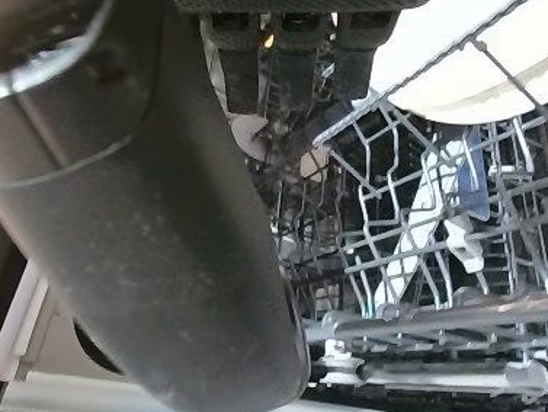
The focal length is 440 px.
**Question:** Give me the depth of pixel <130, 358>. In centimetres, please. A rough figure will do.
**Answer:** 7 centimetres.

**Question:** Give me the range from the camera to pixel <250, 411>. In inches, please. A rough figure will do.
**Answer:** 4 inches.

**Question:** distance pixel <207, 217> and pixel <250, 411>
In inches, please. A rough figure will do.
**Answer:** 2 inches.

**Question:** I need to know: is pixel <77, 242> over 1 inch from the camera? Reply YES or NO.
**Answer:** YES.

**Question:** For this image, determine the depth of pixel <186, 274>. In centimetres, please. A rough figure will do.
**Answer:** 6 centimetres.

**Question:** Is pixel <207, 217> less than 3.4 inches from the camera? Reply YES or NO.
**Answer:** YES.

